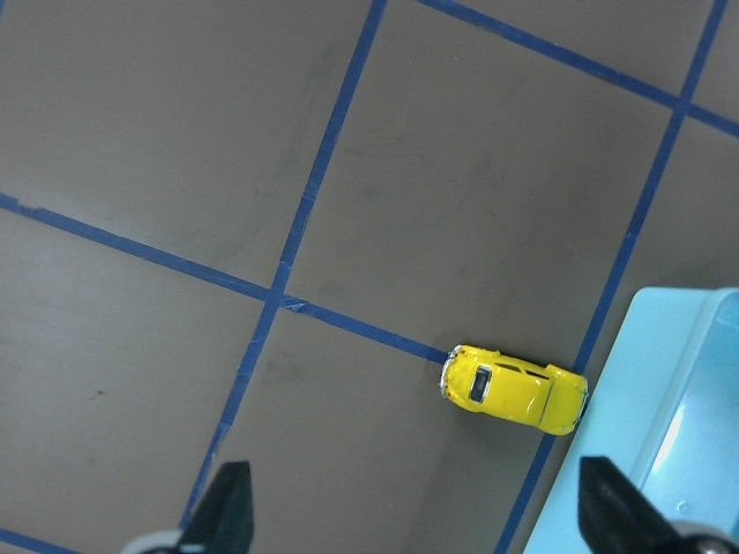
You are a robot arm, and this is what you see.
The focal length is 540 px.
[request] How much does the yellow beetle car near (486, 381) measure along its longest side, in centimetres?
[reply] 10.6 centimetres
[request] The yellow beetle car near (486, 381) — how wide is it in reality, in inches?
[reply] 1.7 inches
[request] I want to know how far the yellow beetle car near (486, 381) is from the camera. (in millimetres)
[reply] 376 millimetres
